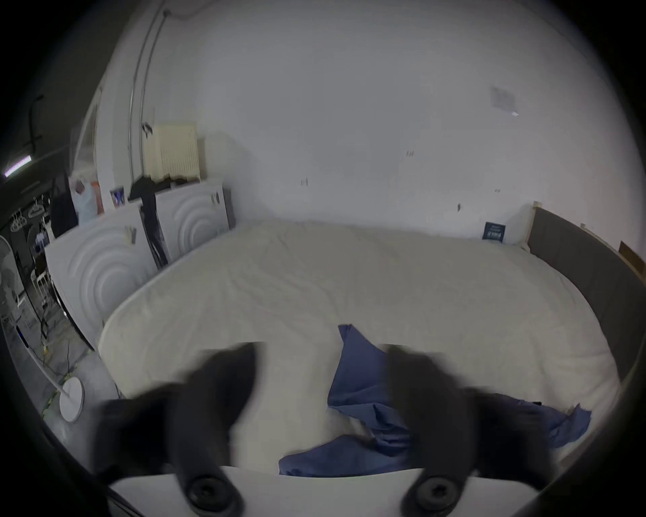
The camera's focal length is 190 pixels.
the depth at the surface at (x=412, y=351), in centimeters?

About 35.6 centimeters from the camera.

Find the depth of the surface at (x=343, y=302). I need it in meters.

I'd say 0.508 meters.

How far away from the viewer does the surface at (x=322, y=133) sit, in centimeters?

The depth is 99.9 centimeters.

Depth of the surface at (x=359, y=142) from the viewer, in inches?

Somewhere near 38.2 inches.

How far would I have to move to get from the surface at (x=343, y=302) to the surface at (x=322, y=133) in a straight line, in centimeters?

Around 100.6 centimeters.

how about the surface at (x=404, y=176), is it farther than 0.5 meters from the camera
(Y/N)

Y

